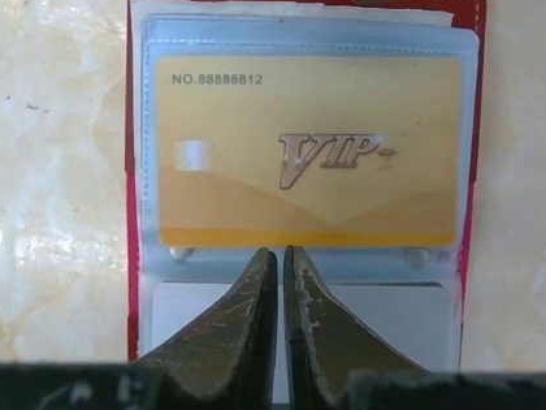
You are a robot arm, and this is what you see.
- For my lab report, what is the width of the gold-tan credit card?
- 5.3 cm
- From the image, estimate how long the gold-tan credit card really is.
- 8.5 cm
- the depth at the gold-tan credit card?
- 15.8 cm
